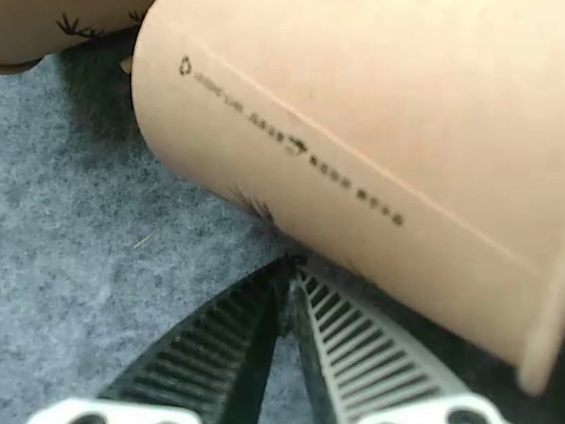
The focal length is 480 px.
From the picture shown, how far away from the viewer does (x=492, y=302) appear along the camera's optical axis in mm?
65

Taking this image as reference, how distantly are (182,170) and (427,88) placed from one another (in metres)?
0.060

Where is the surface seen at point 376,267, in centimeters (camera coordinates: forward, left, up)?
(7.9, -1.5, -0.9)

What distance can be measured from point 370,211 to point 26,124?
0.462 ft

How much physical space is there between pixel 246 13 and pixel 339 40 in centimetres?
2.0

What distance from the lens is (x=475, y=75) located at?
6.1cm

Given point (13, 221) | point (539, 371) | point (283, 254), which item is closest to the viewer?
point (539, 371)

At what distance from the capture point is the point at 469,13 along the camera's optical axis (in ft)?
0.207

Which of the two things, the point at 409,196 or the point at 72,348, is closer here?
the point at 409,196

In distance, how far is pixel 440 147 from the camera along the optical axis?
0.064 m

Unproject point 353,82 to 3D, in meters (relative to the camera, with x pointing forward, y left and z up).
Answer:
(0.071, -0.011, 0.019)

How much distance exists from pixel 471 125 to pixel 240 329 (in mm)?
65

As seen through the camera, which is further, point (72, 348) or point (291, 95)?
point (72, 348)

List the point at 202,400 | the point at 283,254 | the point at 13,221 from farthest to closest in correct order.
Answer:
1. the point at 13,221
2. the point at 283,254
3. the point at 202,400

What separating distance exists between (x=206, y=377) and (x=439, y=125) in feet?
0.202

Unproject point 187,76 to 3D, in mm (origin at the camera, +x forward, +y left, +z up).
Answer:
(91, 18, 25)

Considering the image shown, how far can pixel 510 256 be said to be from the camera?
0.061m

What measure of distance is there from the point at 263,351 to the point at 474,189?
2.53 inches

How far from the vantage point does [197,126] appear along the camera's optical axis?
0.303 feet

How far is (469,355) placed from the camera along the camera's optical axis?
12.6 cm

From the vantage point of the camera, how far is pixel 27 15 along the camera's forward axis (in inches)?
4.68

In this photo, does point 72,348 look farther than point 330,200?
Yes

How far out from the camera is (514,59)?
5.9 centimetres
